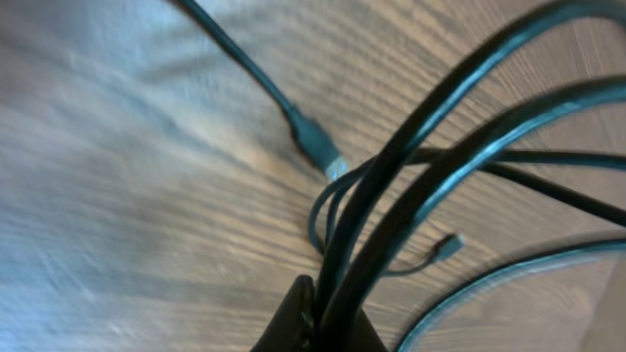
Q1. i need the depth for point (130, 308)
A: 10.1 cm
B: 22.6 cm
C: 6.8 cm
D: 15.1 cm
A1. D

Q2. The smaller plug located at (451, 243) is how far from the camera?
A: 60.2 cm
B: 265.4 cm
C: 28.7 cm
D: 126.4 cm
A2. C

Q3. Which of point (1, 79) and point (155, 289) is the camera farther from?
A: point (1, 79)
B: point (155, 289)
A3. B

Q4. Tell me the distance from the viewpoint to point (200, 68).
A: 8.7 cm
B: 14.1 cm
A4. B

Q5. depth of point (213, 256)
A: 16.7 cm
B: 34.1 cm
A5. A

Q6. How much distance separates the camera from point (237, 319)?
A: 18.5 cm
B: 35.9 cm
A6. A

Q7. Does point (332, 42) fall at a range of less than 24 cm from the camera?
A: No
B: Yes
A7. B

